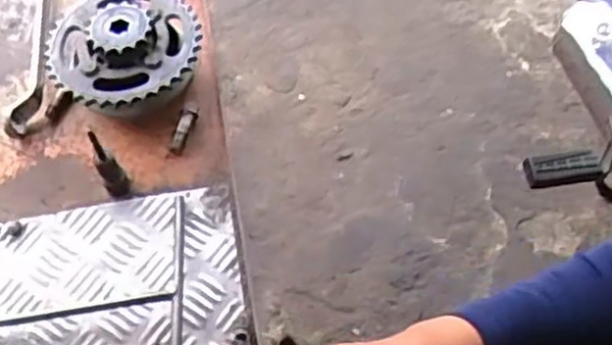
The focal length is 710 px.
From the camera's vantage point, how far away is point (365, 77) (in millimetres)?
1217

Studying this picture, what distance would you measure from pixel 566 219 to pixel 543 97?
0.23 m

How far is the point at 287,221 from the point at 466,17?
0.51m

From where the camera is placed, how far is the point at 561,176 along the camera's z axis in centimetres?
94.9

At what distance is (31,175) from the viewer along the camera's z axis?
651 mm

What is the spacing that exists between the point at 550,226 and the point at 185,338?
2.192ft

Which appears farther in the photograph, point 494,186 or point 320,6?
point 320,6

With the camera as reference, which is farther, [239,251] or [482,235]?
[482,235]

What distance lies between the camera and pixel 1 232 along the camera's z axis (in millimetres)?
616

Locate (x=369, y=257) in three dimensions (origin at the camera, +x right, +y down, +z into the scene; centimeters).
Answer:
(9.2, 12.3, 103.6)

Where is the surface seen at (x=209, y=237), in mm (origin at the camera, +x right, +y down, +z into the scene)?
(-82, 56, 607)

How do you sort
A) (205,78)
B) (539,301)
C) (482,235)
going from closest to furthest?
(539,301), (205,78), (482,235)

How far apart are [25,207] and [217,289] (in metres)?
0.19

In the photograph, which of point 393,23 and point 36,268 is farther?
point 393,23

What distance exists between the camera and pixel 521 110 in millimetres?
1163

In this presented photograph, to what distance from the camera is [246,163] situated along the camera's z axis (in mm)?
1104

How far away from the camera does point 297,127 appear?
116.9 centimetres

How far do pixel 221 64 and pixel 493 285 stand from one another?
584 mm

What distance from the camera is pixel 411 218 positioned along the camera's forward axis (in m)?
1.07

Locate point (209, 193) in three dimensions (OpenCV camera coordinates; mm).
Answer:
(-85, 19, 628)

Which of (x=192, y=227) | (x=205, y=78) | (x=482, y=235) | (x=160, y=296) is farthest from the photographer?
(x=482, y=235)

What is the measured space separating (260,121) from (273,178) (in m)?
0.12

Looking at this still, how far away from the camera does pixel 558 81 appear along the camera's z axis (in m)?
1.19
